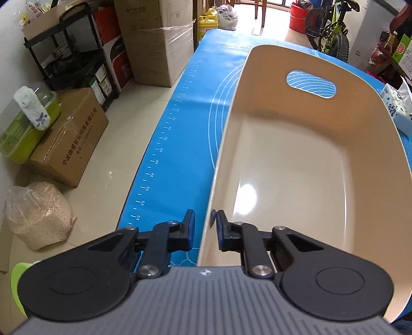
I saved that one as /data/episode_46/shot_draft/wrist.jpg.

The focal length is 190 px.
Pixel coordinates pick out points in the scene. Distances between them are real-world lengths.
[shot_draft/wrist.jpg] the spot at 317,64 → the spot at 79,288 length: 0.309 m
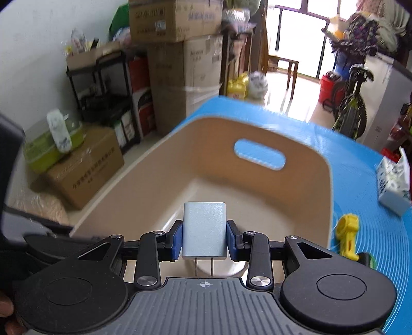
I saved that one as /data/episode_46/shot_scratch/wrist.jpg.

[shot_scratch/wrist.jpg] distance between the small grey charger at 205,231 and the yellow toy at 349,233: 0.250 m
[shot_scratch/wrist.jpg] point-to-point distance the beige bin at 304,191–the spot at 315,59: 3.061 m
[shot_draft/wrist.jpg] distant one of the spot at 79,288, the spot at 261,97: the spot at 261,97
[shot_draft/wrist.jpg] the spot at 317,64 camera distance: 0.202 m
